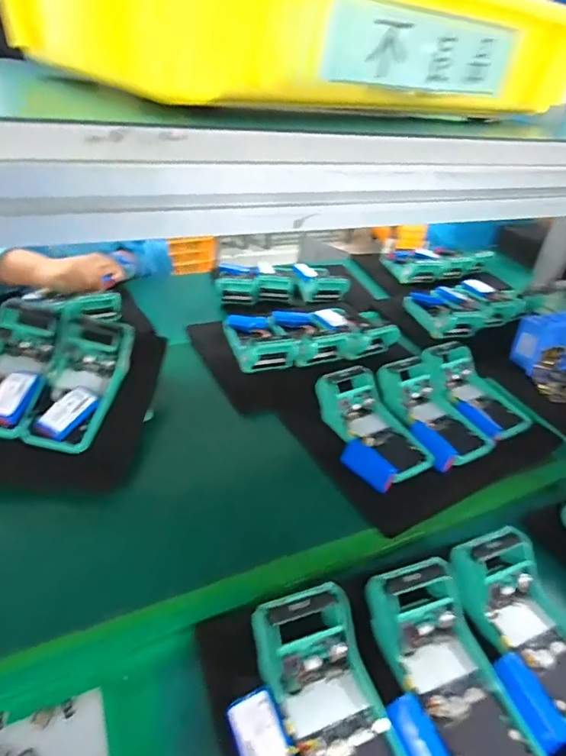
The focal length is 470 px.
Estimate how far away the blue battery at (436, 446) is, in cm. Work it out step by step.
Endpoints: (415, 421), (447, 471)
Real size: about 7.9 cm
Apparent size = sqrt((447 - 415)^2 + (471 - 421)^2) = 59 px
Depth = focal length * real size / apparent size = 470 * 7.9 / 59 = 62.9 cm
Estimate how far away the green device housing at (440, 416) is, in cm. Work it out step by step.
Endpoints: (385, 364), (469, 462)
Real size: about 18.3 cm
Apparent size = sqrt((469 - 385)^2 + (462 - 364)^2) = 129 px
Depth = focal length * real size / apparent size = 470 * 18.3 / 129 = 66.7 cm
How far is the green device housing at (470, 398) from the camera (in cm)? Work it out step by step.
Endpoints: (432, 346), (513, 437)
Real size: about 18.5 cm
Apparent size = sqrt((513 - 432)^2 + (437 - 346)^2) = 122 px
Depth = focal length * real size / apparent size = 470 * 18.5 / 122 = 71.3 cm
